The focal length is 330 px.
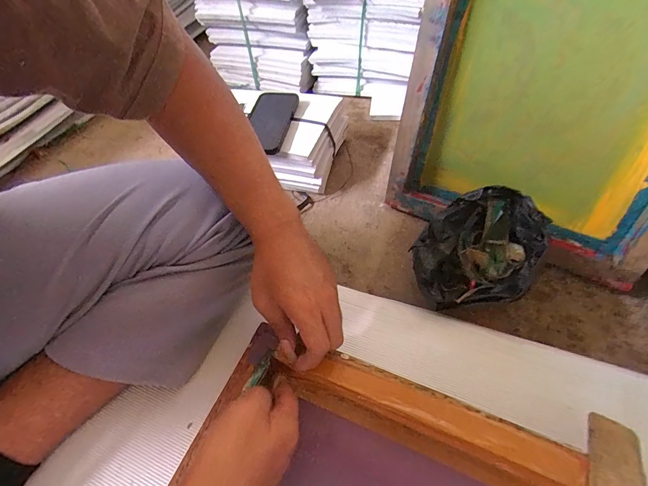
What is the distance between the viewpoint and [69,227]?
13.67 inches

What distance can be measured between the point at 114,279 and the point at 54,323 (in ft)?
0.232

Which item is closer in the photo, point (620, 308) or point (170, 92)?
point (170, 92)

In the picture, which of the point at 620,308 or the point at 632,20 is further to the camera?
the point at 620,308

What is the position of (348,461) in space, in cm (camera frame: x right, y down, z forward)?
(2.4, 21.4, 32.8)

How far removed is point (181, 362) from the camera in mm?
387

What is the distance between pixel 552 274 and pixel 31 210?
2.128 ft

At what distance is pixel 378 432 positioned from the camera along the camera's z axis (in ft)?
1.118

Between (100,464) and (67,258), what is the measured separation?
220mm

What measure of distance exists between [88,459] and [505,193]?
572 millimetres

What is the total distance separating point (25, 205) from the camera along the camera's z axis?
34.8 cm

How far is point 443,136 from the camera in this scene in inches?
19.47

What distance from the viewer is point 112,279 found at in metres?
0.354

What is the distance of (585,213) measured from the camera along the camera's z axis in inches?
17.62

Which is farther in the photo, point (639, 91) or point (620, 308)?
point (620, 308)

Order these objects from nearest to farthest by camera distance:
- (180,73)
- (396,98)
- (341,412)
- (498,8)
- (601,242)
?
(180,73) < (341,412) < (498,8) < (601,242) < (396,98)

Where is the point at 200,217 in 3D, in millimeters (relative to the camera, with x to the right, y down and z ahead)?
(-133, -28, 358)

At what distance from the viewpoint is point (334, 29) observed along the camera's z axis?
732 mm

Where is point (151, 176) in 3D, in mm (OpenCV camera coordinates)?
(-192, -74, 371)

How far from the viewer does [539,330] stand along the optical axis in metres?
0.437

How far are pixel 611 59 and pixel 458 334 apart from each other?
34.6 centimetres

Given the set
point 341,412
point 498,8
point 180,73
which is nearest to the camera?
point 180,73

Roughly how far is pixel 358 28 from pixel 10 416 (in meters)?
0.826
